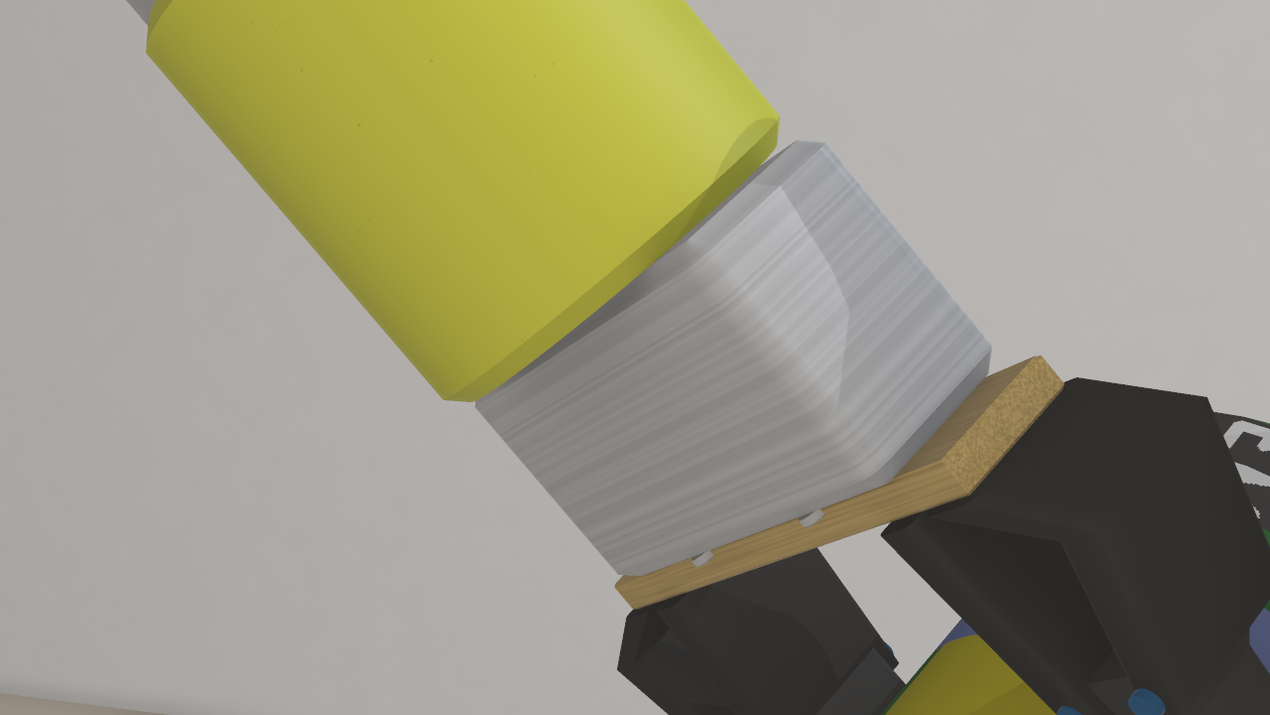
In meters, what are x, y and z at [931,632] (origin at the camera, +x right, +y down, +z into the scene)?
(0.445, 0.412, 3.022)

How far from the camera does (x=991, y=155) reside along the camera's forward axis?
2.901 m

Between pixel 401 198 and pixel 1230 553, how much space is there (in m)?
0.119

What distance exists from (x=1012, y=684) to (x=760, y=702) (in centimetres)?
5.3

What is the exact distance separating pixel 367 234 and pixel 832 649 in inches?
4.61

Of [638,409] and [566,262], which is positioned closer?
[566,262]

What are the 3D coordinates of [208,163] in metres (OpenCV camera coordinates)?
(-0.713, -0.325, 3.366)

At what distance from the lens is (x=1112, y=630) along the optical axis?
10.00 inches

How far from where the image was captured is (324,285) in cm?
331.6

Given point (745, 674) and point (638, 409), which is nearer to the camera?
point (638, 409)

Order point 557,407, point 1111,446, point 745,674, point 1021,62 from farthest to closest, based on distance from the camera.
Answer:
point 1021,62 > point 745,674 > point 557,407 > point 1111,446

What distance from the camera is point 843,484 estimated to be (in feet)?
0.890

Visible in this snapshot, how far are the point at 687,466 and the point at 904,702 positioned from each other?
0.169 feet

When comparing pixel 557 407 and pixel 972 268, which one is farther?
pixel 972 268

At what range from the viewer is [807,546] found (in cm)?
29.5

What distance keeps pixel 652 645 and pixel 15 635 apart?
3489 mm

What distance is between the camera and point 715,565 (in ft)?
1.041

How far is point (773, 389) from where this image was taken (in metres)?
0.268

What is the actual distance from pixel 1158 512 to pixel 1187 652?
1.9 centimetres

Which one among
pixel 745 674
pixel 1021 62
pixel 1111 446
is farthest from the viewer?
pixel 1021 62

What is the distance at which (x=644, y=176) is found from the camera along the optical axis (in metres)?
0.272

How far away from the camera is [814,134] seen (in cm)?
299.1

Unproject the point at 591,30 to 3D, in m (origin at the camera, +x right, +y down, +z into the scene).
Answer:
(-0.006, -0.045, 0.274)
